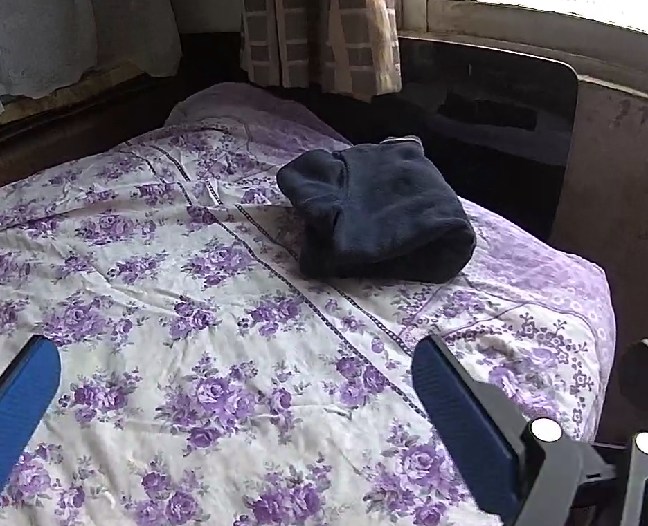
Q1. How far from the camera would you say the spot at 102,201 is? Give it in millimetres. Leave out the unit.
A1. 504

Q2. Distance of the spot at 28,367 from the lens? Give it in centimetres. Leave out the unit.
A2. 8.3

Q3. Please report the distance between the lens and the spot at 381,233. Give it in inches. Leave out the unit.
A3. 16.5

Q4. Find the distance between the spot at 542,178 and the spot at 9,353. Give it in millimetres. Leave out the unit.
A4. 803

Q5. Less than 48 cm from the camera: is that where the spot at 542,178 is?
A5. No.

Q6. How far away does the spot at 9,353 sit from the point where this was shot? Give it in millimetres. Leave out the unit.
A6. 313

